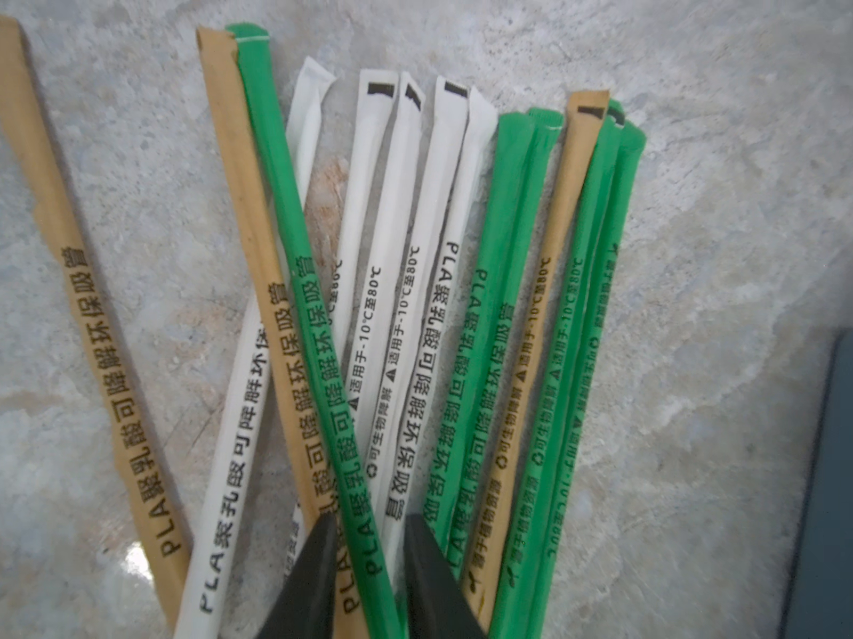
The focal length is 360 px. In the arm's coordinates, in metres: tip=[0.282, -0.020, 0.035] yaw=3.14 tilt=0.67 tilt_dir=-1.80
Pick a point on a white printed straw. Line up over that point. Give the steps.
White printed straw: pixel (203, 600)
Spot straight below the gripper: (369, 515)
Gap right in the image ≈ -0.044 m
Gap up in the image ≈ -0.020 m
Image right, in the arm's axes = (cos(yaw), sin(yaw)) = (cos(3.14), sin(3.14)) = (-1.000, 0.002)
Image up, in the arm's axes = (-sin(yaw), cos(yaw)) = (-0.002, -1.000)
Move = gap right · image right + gap up · image up = -0.044 · (-1.000, 0.002) + (-0.020) · (-0.002, -1.000) = (0.044, 0.020) m
Target = tip + move = (0.282, -0.020) + (0.044, 0.020) = (0.326, 0.000) m
Distance to move = √(0.044² + 0.020²) = 0.048 m
Lined up before the move (within 0.02 m)? 0.048 ≥ 0.02, so no
